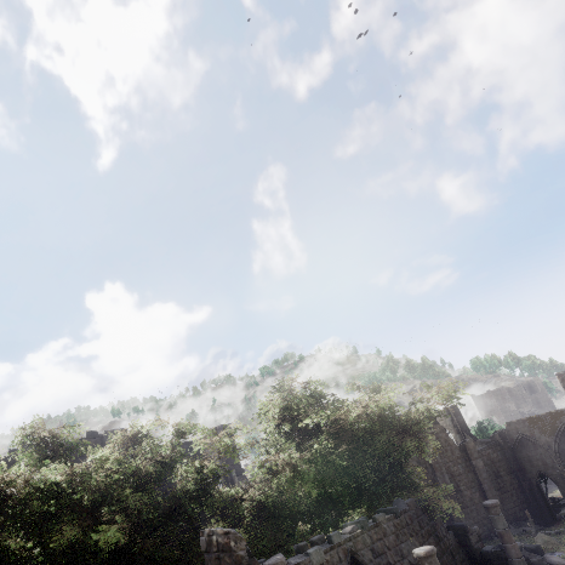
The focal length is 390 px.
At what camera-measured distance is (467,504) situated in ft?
128

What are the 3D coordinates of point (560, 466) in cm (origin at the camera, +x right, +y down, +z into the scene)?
(2790, 1899, 4149)

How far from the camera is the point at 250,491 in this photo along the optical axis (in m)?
17.7

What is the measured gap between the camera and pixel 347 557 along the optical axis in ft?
39.1

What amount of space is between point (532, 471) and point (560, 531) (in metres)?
8.96

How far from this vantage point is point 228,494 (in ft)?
52.0

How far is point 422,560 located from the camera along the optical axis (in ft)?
35.4

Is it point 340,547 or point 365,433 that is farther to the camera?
point 365,433

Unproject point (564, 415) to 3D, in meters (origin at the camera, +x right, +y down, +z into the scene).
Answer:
(28.76, 14.08, 42.67)

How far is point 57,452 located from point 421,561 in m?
12.6

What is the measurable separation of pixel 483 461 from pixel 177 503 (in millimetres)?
40361

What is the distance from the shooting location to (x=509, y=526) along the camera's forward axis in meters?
38.6

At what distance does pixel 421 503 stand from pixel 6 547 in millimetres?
15036

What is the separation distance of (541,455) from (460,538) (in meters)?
31.5

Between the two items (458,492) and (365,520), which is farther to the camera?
(458,492)

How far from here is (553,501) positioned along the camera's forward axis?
49.2m

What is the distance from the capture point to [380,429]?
692 inches

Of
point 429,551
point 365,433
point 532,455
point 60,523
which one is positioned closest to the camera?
point 60,523

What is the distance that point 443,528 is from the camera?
17268mm

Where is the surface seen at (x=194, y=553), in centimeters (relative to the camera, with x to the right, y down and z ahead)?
(-362, 1108, 1471)

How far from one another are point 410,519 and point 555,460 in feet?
117

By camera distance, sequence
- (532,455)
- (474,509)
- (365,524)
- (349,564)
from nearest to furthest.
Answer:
(349,564) < (365,524) < (474,509) < (532,455)

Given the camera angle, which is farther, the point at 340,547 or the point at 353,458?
the point at 353,458
